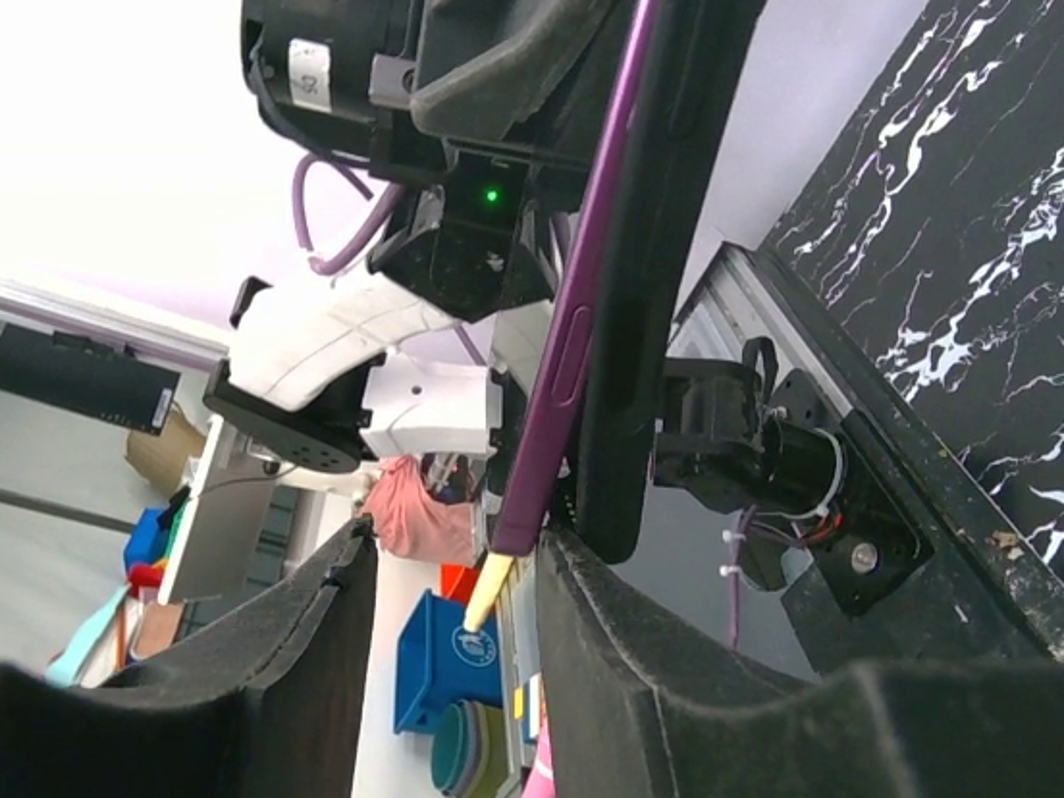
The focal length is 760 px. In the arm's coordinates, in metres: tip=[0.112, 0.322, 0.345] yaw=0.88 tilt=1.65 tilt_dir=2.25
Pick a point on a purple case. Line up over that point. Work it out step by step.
Purple case: pixel (563, 359)
Going straight down, the gripper lands: right of the image
Offset right in the image ~ 0.049 m, after correcting for the viewing angle (in raw pixels, the point is left of the landing spot)
Offset up in the image ~ -0.010 m
Image right, in the arm's axes = (cos(yaw), sin(yaw)) = (cos(0.88), sin(0.88)) = (0.637, 0.771)
Image up, in the arm's axes = (-sin(yaw), cos(yaw)) = (-0.771, 0.637)
Move = offset right * image right + offset up * image up = 0.049 * (0.637, 0.771) + (-0.010) * (-0.771, 0.637) = (0.039, 0.031) m
Goal = tip + move = (0.112, 0.322) + (0.039, 0.031) = (0.151, 0.353) m
Length of the move = sqrt(0.039**2 + 0.031**2) = 0.050 m
Lined up before the move (within 0.02 m)? 0.050 >= 0.02, so no
